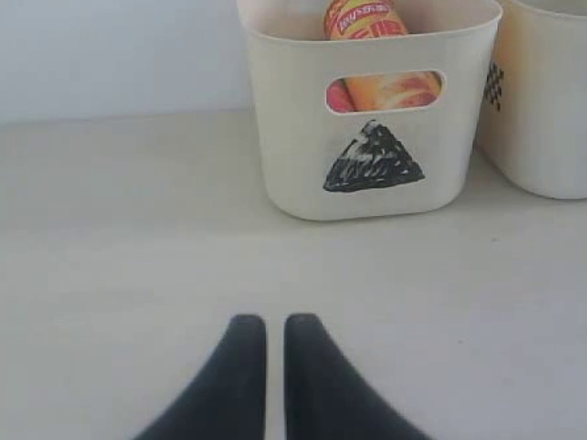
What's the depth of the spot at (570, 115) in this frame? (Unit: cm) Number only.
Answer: 45.1
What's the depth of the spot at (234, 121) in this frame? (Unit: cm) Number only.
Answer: 65.7
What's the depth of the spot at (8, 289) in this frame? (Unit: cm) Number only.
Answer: 43.2
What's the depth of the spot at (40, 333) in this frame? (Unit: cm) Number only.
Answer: 39.3
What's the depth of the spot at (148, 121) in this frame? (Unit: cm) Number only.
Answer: 66.6
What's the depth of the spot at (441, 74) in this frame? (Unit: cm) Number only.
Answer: 41.6
